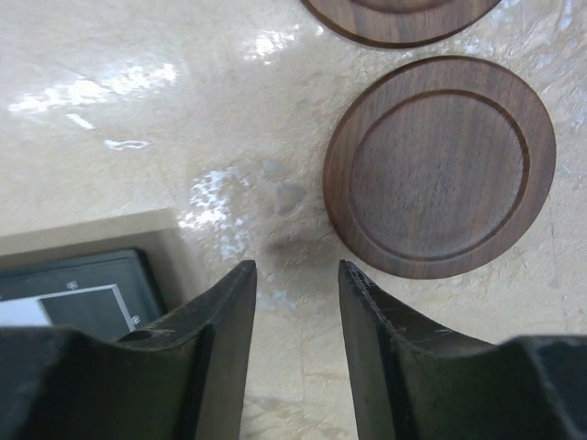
The distance separating the dark brown wooden coaster at (438,167) from the fingertips is 6.9 cm.
